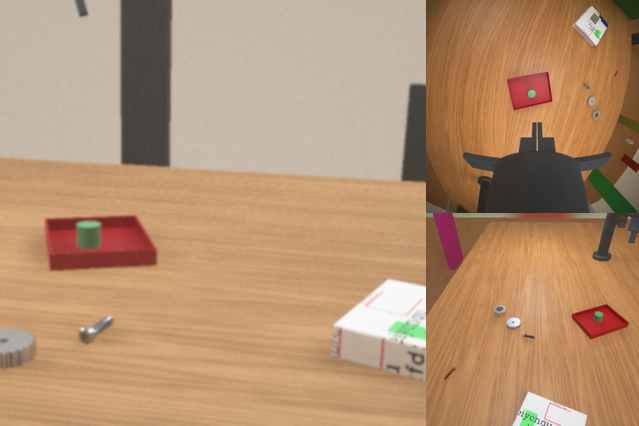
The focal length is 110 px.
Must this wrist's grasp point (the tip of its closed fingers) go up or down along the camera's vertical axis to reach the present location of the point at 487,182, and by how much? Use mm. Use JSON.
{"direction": "down", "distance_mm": 352}

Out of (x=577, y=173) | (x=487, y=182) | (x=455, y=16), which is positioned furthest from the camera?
(x=487, y=182)

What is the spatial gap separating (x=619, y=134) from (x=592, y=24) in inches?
92.41

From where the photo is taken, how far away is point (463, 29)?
0.252 m

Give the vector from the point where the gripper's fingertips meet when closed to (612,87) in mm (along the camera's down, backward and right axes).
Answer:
(-119, -300, 392)

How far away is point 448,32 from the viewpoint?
0.779 ft

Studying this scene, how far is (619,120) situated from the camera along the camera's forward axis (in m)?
1.372

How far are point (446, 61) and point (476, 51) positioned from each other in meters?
0.125

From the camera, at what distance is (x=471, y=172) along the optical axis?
402 mm

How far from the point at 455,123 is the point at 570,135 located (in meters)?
0.477

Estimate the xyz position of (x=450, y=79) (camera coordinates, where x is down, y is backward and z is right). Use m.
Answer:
(-0.093, -0.291, -0.286)

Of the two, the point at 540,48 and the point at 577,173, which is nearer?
the point at 577,173

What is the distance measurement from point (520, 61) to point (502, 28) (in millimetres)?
137

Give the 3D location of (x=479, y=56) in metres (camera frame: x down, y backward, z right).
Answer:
(-0.163, -0.294, -0.174)

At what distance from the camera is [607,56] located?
0.381m

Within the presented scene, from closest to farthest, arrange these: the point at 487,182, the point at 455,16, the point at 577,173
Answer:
1. the point at 577,173
2. the point at 455,16
3. the point at 487,182

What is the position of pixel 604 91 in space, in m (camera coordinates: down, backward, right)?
(-0.072, -0.422, 0.335)

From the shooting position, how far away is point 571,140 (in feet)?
1.485

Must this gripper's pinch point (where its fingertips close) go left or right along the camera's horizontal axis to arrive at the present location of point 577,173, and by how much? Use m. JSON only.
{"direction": "right", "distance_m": 0.022}

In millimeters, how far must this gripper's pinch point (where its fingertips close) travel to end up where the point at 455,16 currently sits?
469

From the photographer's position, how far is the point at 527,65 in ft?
1.094

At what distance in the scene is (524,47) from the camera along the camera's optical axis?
1.036ft

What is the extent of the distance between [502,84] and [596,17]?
0.499m

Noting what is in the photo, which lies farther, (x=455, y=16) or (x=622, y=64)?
(x=622, y=64)

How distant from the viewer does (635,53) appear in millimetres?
1310

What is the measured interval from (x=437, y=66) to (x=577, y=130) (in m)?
0.635
